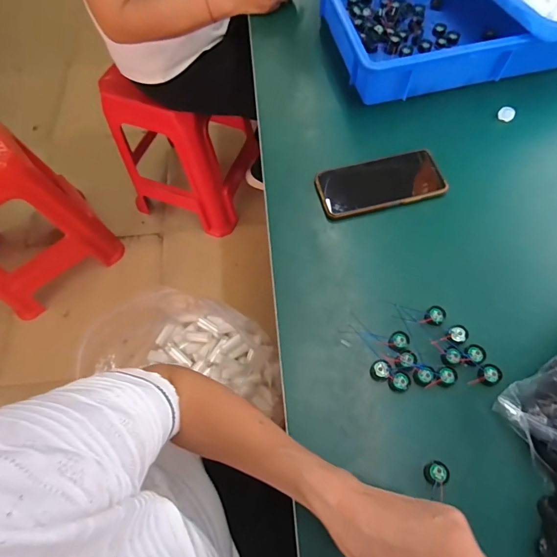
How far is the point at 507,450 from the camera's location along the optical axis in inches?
14.71

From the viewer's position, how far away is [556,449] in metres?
0.356

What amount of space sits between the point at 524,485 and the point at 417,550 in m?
0.190

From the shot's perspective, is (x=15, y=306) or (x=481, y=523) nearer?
(x=481, y=523)

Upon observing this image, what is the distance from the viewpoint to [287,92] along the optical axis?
597 mm

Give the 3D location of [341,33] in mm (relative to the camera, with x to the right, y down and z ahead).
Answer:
(96, -373, 576)

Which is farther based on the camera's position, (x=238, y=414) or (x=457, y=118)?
(x=457, y=118)

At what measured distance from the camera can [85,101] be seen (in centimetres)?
170.6

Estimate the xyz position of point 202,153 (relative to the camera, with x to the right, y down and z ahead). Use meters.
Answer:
(-0.214, -0.353, 1.072)

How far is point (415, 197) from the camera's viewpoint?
496 millimetres

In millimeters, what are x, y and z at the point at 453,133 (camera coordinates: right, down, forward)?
(261, -216, 565)

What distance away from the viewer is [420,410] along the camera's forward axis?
0.403 metres

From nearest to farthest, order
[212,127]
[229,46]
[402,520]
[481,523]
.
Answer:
[402,520]
[481,523]
[229,46]
[212,127]

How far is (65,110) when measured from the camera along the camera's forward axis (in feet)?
5.408

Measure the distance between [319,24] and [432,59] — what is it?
0.260m

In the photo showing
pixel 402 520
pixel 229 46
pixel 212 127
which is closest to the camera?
pixel 402 520

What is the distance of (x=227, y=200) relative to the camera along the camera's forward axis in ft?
4.072

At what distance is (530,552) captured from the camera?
34.2 cm

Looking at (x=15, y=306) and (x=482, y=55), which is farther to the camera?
(x=15, y=306)

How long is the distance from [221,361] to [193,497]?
1.035 feet

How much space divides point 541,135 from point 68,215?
116.9cm

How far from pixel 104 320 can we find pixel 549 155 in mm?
741

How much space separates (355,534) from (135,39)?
2.689 feet
